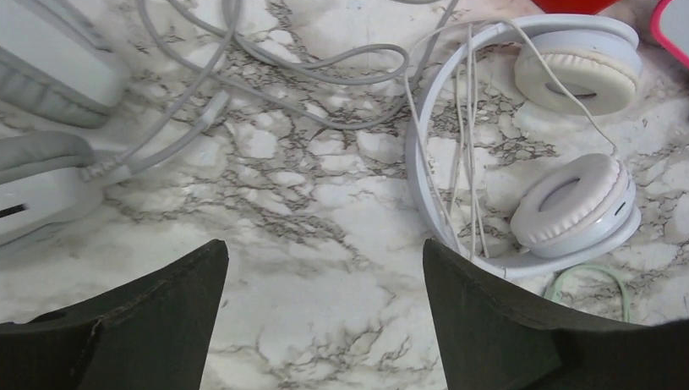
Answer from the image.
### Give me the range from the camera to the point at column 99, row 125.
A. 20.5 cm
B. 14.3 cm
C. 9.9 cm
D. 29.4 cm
A. 20.5 cm

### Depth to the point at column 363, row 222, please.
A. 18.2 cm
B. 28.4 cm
B. 28.4 cm

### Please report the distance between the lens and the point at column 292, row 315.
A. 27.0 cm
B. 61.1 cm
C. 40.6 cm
A. 27.0 cm

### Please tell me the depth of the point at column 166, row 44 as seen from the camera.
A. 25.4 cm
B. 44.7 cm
A. 25.4 cm

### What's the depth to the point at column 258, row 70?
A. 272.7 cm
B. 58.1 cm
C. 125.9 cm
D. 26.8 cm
D. 26.8 cm

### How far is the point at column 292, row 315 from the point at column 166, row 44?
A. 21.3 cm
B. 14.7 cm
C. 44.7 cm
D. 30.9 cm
A. 21.3 cm

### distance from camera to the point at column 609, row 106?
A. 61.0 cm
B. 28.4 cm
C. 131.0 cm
B. 28.4 cm

